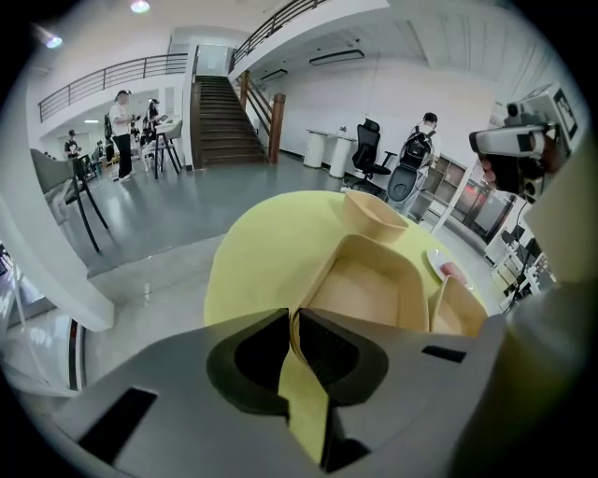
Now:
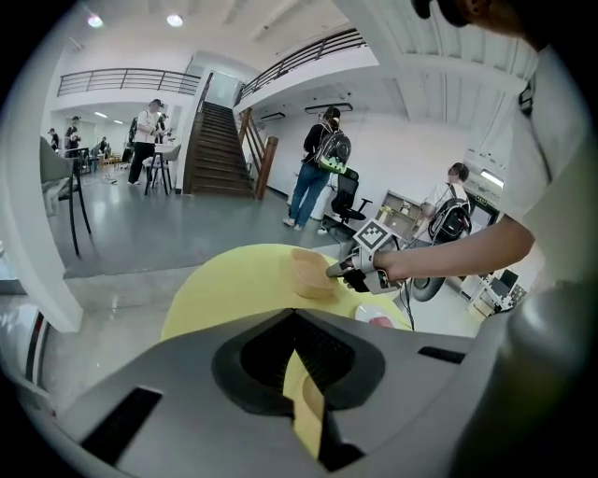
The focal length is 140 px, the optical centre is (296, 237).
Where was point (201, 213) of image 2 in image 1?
[217, 184]
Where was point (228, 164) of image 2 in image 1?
[235, 132]
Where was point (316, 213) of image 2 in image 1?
[336, 170]
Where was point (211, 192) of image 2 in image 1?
[223, 163]
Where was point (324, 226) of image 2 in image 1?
[347, 183]
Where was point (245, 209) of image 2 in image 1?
[261, 174]
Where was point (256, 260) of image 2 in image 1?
[304, 205]
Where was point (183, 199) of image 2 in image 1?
[195, 174]
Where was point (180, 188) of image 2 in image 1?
[190, 164]
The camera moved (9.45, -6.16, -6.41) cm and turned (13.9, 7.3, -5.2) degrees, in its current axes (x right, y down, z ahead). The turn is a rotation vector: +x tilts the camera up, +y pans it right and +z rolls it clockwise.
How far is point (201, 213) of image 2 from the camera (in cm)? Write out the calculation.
In image 1: (217, 184)
Lens distortion: too large to triangulate
Estimated depth ≈ 147.5 cm
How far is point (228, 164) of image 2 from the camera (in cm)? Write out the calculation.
In image 1: (235, 132)
Lens distortion: too large to triangulate
Estimated depth ≈ 266.5 cm
